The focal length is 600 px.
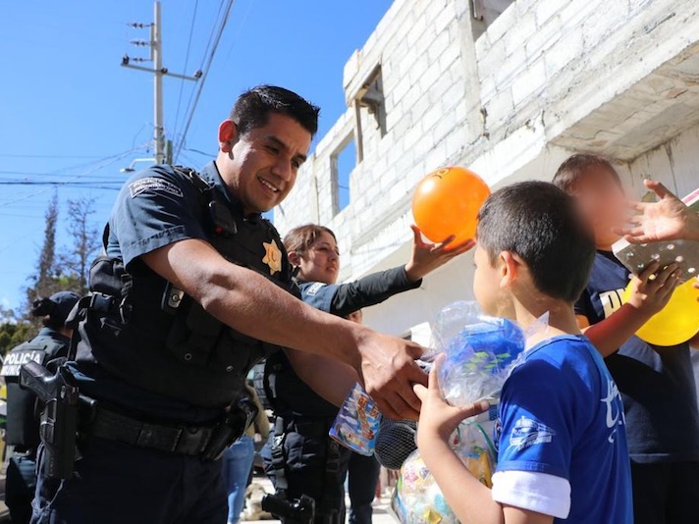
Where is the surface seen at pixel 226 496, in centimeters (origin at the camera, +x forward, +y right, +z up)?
(189, -39, -73)

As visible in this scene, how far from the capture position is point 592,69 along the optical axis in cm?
429

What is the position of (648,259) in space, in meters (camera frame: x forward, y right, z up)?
(1.71, 0.87, 0.01)

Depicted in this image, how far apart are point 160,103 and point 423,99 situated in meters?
10.4

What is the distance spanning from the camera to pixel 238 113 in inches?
81.2

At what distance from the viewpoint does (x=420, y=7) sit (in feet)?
23.5

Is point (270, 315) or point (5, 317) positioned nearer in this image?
point (270, 315)

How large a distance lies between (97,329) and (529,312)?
1.16 meters

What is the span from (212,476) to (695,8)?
358 cm

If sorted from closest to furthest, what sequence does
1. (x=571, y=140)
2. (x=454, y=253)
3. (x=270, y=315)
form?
(x=270, y=315), (x=454, y=253), (x=571, y=140)

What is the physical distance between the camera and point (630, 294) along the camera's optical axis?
1.82 metres

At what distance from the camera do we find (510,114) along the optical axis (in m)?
5.36

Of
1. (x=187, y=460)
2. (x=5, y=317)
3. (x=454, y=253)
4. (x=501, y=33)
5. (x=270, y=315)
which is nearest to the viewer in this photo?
(x=270, y=315)

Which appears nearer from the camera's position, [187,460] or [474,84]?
[187,460]

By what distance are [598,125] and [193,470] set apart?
3859 mm

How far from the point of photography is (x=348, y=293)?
9.68 feet

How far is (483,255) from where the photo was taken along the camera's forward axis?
1423 mm

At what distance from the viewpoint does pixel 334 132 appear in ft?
34.6

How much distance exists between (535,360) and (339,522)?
7.16 feet

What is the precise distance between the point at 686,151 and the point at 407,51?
4.06 metres

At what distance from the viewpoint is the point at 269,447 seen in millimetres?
3161

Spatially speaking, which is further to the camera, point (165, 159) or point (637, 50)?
point (165, 159)

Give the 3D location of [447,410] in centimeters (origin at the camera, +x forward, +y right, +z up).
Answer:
(114, 19, -28)
